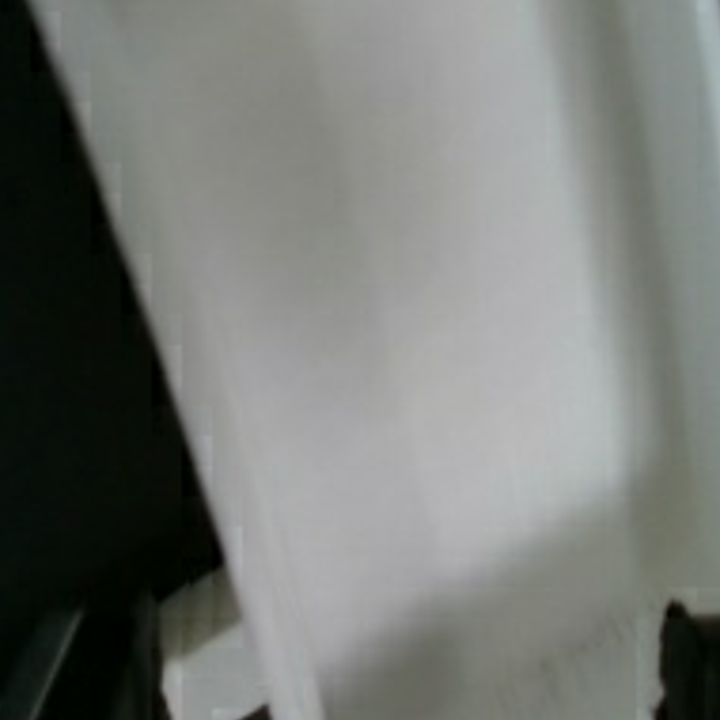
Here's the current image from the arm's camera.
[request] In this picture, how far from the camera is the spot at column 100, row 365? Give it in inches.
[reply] 8.2 inches
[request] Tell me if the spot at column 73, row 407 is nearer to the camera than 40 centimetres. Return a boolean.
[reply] true
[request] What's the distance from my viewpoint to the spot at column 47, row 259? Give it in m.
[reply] 0.200 metres
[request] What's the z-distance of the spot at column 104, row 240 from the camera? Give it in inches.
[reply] 7.9 inches
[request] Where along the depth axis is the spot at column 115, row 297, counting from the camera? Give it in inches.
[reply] 8.0 inches
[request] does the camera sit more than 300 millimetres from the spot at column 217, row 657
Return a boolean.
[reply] false
